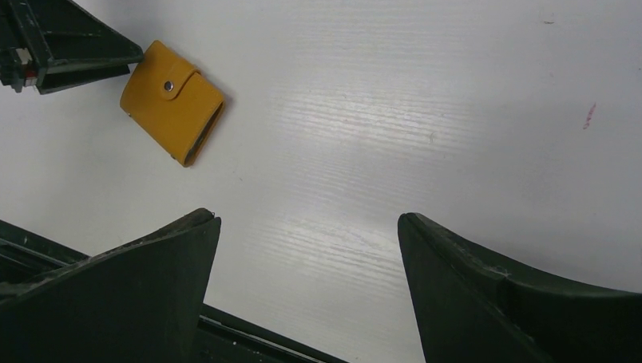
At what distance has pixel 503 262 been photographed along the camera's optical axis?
9.0cm

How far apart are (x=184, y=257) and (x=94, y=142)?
34.6 centimetres

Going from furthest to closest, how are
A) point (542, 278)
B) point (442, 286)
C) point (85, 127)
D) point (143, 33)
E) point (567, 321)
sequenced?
point (85, 127)
point (143, 33)
point (442, 286)
point (542, 278)
point (567, 321)

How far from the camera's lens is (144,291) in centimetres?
8.4

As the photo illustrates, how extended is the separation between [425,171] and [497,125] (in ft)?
0.187

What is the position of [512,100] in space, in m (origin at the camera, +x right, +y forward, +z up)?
(0.130, 0.235, 0.055)

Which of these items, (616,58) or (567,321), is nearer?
(567,321)

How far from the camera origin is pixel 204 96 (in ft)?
0.988

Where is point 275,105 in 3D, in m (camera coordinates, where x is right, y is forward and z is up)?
(-0.040, 0.297, 0.066)

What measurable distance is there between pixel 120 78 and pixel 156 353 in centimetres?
35.8

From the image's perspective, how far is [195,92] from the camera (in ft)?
0.999

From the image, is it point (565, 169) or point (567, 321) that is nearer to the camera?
point (567, 321)

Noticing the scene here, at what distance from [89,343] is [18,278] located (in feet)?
1.557

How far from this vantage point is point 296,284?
0.957 feet

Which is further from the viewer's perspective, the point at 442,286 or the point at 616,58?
the point at 616,58

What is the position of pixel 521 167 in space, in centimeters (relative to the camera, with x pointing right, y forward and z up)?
(13.5, 23.3, 1.0)

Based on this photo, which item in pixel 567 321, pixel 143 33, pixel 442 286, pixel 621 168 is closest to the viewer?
pixel 567 321

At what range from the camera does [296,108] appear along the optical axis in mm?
291

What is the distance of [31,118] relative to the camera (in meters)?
0.417

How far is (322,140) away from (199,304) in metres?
0.182

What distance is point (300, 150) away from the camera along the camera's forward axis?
0.289m

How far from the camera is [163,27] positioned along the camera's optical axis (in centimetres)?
34.1

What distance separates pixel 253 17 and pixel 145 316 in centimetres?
28.5
